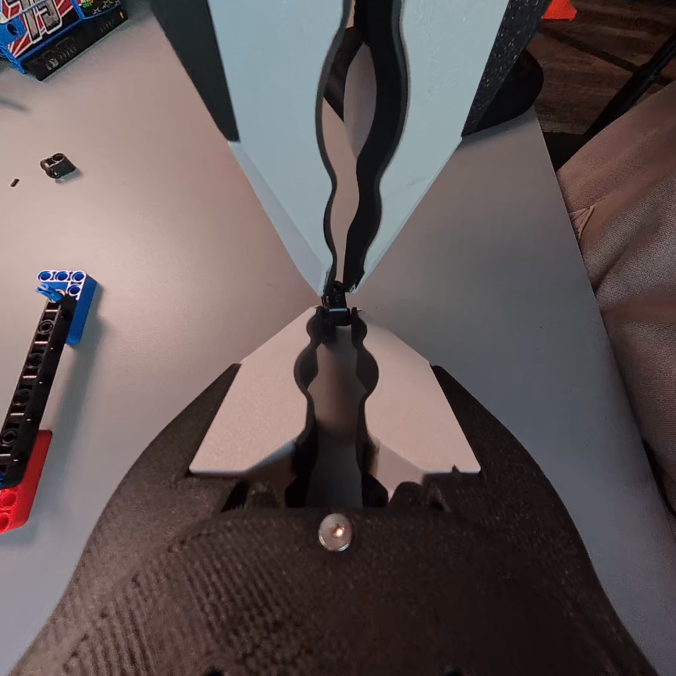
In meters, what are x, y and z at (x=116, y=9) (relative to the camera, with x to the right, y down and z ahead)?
(-0.177, -0.263, 0.227)

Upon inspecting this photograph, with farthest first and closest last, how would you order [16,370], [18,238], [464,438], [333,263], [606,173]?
[606,173], [18,238], [16,370], [333,263], [464,438]

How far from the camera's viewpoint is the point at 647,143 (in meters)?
0.183

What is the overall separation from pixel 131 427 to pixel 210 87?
0.142 metres

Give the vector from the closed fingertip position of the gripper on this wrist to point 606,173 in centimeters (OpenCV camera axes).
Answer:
(19.4, -10.4, 5.2)

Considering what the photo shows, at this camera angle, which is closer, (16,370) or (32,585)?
(32,585)

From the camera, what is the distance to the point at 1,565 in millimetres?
114

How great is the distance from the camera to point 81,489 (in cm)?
12.6

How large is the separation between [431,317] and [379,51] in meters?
0.126

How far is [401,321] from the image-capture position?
16.8 cm

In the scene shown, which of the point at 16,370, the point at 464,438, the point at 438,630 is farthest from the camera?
the point at 16,370

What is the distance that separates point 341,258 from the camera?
180 millimetres

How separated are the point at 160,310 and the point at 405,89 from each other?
0.152 meters

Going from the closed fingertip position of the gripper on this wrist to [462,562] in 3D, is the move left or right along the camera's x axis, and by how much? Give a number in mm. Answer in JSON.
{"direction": "right", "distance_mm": 20}

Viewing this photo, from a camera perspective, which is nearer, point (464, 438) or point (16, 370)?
point (464, 438)

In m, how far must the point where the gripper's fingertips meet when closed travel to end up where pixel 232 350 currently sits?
0.061

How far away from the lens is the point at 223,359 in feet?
0.496

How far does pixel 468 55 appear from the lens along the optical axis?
66 mm

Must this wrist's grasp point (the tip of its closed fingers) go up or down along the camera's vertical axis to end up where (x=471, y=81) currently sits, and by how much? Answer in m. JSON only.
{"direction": "up", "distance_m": 0.049}

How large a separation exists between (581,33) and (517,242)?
2574 mm

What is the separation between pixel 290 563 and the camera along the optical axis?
0.046 meters

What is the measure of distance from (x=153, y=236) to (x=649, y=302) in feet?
0.941

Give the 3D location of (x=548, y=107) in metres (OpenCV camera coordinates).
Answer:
(1.034, -1.136, 1.397)

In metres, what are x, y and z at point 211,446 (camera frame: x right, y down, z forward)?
(-0.031, 0.026, 0.069)

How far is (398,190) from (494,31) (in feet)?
0.120

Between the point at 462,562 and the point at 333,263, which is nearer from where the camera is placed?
the point at 462,562

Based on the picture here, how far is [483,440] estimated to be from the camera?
7.1 centimetres
